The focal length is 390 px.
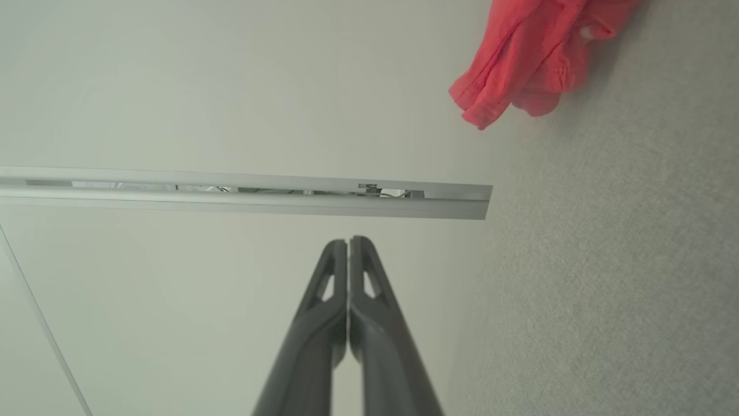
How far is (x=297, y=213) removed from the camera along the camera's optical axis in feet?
2.407

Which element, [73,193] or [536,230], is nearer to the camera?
[536,230]

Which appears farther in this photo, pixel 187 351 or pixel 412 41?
pixel 187 351

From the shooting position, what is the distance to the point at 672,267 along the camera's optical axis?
16.9 centimetres

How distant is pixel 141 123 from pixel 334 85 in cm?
34.7

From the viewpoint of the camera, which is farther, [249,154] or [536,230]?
[249,154]

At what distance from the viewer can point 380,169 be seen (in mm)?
704

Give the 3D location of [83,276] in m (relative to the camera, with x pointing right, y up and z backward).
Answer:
(-0.613, -0.146, -0.775)

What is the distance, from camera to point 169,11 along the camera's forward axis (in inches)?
22.78

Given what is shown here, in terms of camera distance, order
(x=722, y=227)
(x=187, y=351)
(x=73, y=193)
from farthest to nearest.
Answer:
(x=187, y=351) > (x=73, y=193) > (x=722, y=227)

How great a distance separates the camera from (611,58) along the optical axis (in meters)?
0.221

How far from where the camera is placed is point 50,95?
62.6 cm

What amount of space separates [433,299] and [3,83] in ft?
2.927

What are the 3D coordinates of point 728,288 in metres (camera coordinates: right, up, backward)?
(0.131, -0.030, -0.143)

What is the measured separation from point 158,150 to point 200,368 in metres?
0.534

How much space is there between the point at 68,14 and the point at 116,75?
110 mm

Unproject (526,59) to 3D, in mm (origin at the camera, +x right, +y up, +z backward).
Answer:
(89, 84, -225)

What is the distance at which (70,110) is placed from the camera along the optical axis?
0.639 meters

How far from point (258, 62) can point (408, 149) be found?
0.955 feet

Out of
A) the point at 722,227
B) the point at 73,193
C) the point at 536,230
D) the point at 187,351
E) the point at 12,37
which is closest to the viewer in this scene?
the point at 722,227

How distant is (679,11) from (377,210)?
58.2 centimetres

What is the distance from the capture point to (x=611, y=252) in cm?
20.8

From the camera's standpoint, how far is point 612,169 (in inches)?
8.39
